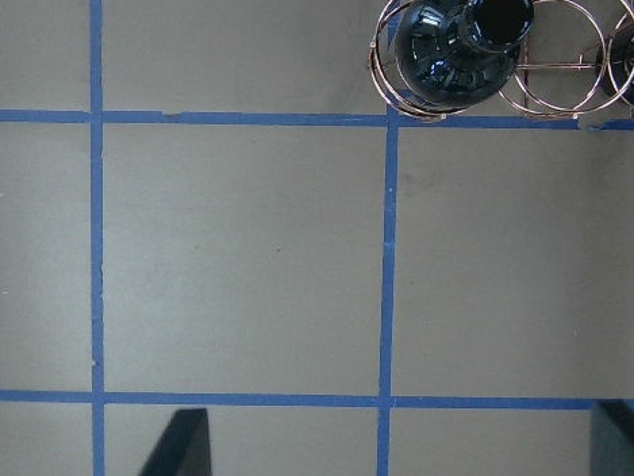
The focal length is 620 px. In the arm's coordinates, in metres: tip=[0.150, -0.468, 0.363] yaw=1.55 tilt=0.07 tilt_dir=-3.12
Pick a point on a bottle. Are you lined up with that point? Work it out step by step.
Bottle: pixel (468, 69)
Spot straight below the gripper: (367, 248)
Gap right in the picture ≈ 0.053 m
Gap up in the picture ≈ 0.118 m
Picture right, in the arm's axes = (cos(yaw), sin(yaw)) = (cos(1.55), sin(1.55)) = (0.021, 1.000)
Picture up, in the arm's axes = (-sin(yaw), cos(yaw)) = (-1.000, 0.021)
Move = gap right × picture right + gap up × picture up = 0.053 × (0.021, 1.000) + 0.118 × (-1.000, 0.021) = (-0.117, 0.055) m
New position = tip + move = (0.150, -0.468) + (-0.117, 0.055) = (0.033, -0.413) m
Length of the move = √((-0.117)² + 0.055²) = 0.129 m
Lined up (within 0.02 m)? 0.129 ≥ 0.02, so no
